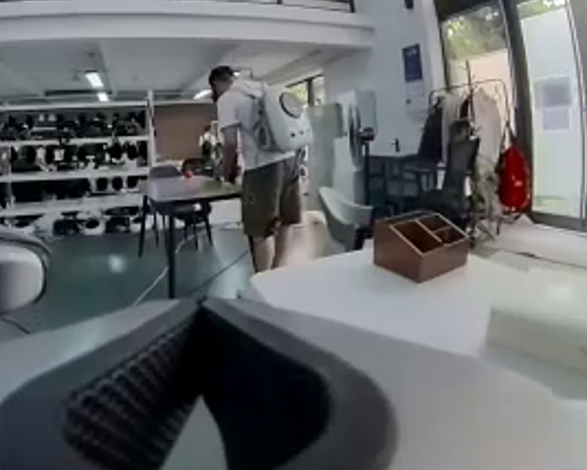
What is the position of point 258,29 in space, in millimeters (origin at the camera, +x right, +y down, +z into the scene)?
(-327, -2467, 3501)

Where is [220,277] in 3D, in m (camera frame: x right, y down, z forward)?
(-0.598, 0.377, 2.845)

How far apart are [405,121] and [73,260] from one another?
14.179 ft

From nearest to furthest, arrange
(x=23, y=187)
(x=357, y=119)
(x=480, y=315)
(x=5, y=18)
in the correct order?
(x=480, y=315), (x=5, y=18), (x=23, y=187), (x=357, y=119)

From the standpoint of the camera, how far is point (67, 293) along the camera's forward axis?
231.3cm

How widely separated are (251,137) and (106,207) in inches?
100.17

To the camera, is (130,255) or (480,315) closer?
(480,315)

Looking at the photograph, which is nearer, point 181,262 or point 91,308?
point 91,308

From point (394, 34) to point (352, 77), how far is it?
1058 millimetres

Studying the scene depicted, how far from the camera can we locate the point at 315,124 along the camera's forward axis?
5.312 meters

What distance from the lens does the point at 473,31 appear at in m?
3.378

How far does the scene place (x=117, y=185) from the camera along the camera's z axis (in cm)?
391.7

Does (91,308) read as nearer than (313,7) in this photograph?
Yes

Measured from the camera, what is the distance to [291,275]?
895 millimetres

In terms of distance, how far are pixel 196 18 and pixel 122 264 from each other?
2.841 metres

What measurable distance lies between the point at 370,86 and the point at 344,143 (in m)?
0.960

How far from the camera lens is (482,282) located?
2.596ft

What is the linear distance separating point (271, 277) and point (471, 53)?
4073 millimetres

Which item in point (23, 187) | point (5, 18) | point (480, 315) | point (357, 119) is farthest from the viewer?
point (357, 119)

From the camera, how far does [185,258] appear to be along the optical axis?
3.194m

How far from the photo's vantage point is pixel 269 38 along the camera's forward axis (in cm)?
361.6

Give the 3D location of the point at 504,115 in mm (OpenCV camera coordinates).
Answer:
(2288, -1094, 3251)

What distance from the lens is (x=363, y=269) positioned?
91.0cm
